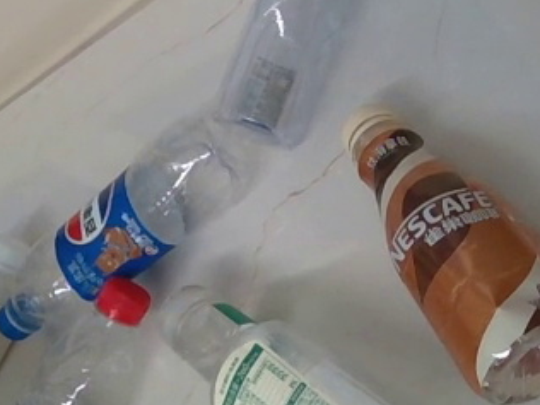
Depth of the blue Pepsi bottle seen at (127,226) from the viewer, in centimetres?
42.0
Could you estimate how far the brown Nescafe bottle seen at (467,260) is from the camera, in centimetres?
26.1
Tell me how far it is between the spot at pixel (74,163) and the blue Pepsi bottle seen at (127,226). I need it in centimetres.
17.8
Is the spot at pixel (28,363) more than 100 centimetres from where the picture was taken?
no
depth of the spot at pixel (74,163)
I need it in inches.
22.5
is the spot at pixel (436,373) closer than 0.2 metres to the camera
no
